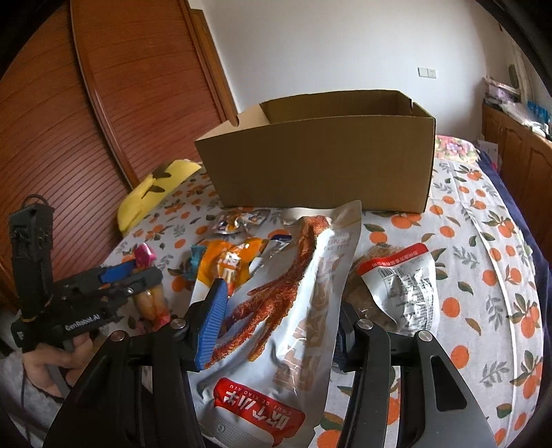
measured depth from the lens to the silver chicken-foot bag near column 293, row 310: 9.7cm
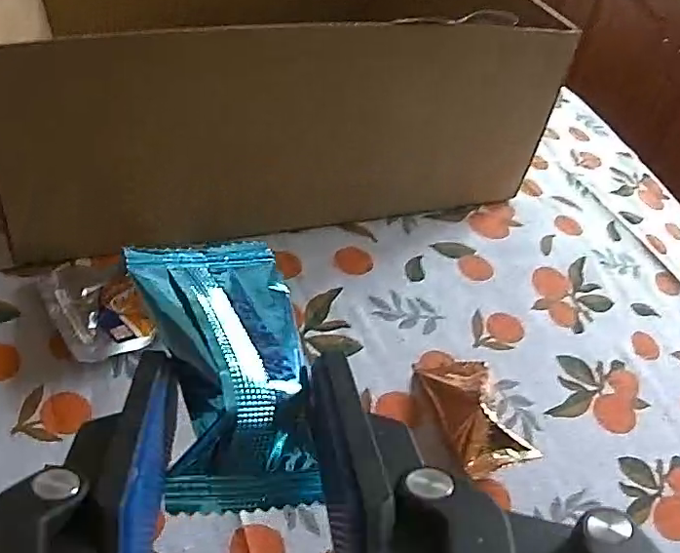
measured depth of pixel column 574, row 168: 42.4cm
